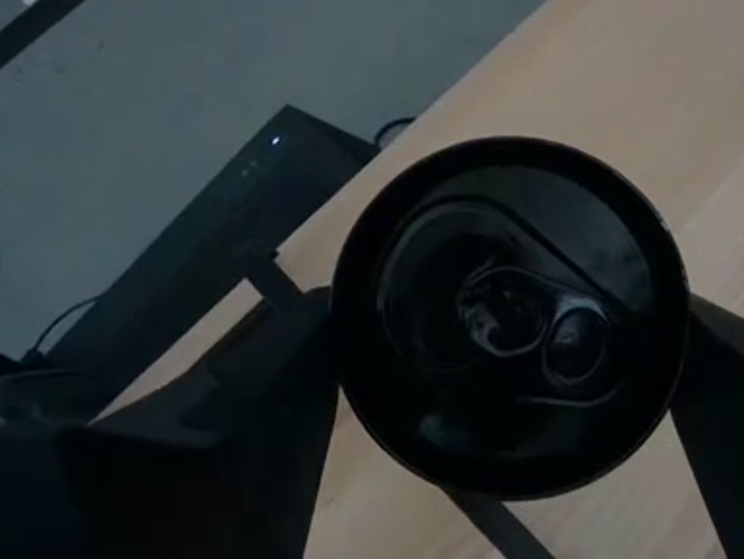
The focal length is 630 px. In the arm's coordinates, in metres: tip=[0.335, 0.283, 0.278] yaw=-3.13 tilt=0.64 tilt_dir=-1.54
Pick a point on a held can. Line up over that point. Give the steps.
Held can: pixel (511, 318)
Spot straight below the gripper: (516, 326)
Offset right in the picture ~ -0.001 m
Offset up in the picture ~ 0.000 m
Picture right, in the arm's axes = (cos(yaw), sin(yaw)) = (cos(-3.13), sin(-3.13)) = (-1.000, -0.012)
Picture up, in the arm's axes = (-sin(yaw), cos(yaw)) = (0.012, -1.000)
Move = offset right * picture right + offset up * picture up = -0.001 * (-1.000, -0.012) + 0.000 * (0.012, -1.000) = (0.001, 0.000) m
Target = tip + move = (0.335, 0.283) + (0.001, 0.000) = (0.336, 0.283) m
Distance to move = sqrt(0.001**2 + 0.000**2) = 0.001 m
Lined up before moving (within 0.02 m)? 0.001 < 0.02, so yes
